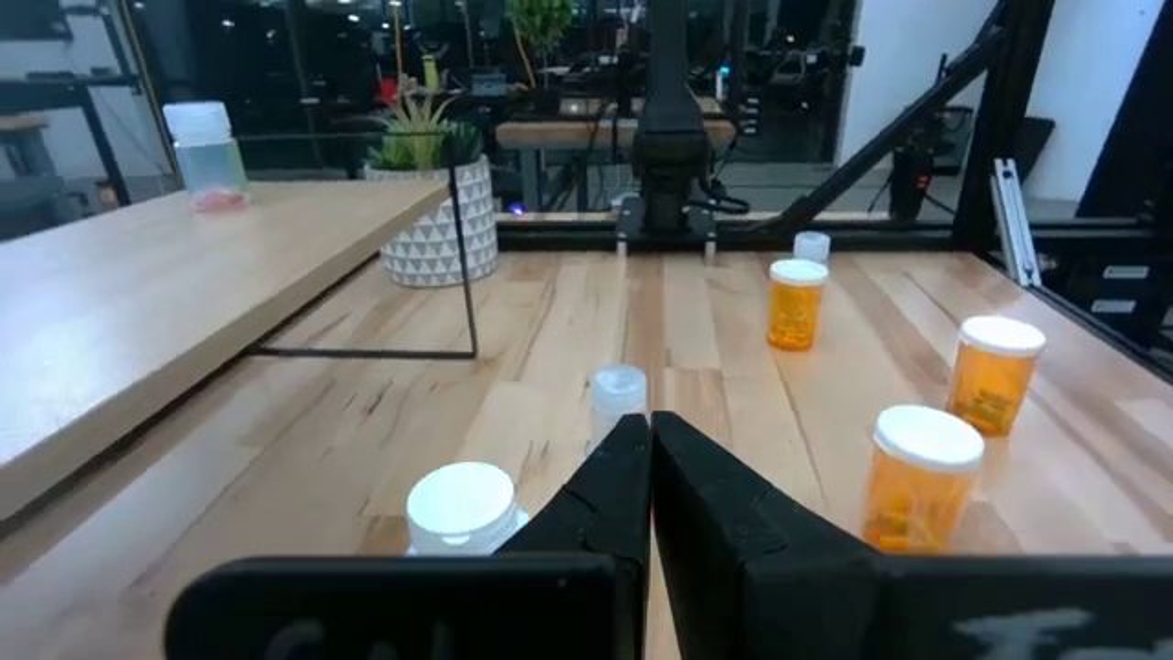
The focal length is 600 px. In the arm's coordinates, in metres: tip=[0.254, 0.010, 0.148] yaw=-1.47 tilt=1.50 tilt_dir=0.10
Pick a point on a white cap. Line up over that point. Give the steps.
White cap: at (926, 439)
Where the gripper would land: below the image
Offset right in the image ≈ 0.139 m
Offset up in the image ≈ 0.133 m
Image right, in the arm's axes = (cos(yaw), sin(yaw)) = (cos(-1.47), sin(-1.47)) = (0.101, -0.995)
Image up, in the arm's axes = (-sin(yaw), cos(yaw)) = (0.995, 0.101)
Move = offset right × image right + offset up × image up = 0.139 × (0.101, -0.995) + 0.133 × (0.995, 0.101) = (0.146, -0.125) m
Target = tip + move = (0.254, 0.010) + (0.146, -0.125) = (0.400, -0.115) m
Distance to move = √(0.146² + (-0.125)²) = 0.192 m
Already lined up (within 0.02 m)? 0.192 ≥ 0.02, so no
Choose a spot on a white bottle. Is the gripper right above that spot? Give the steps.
White bottle: at (620, 382)
Where the gripper would land: below the image
Offset right in the image ≈ 0.004 m
Offset up in the image ≈ 0.207 m
Image right, in the arm's axes = (cos(yaw), sin(yaw)) = (cos(-1.47), sin(-1.47)) = (0.101, -0.995)
Image up, in the arm's axes = (-sin(yaw), cos(yaw)) = (0.995, 0.101)
Move = offset right × image right + offset up × image up = 0.004 × (0.101, -0.995) + 0.207 × (0.995, 0.101) = (0.206, 0.017) m
Target = tip + move = (0.254, 0.010) + (0.206, 0.017) = (0.460, 0.027) m
Distance to move = √(0.206² + 0.017²) = 0.207 m
Lined up (within 0.02 m)? 0.207 ≥ 0.02, so no
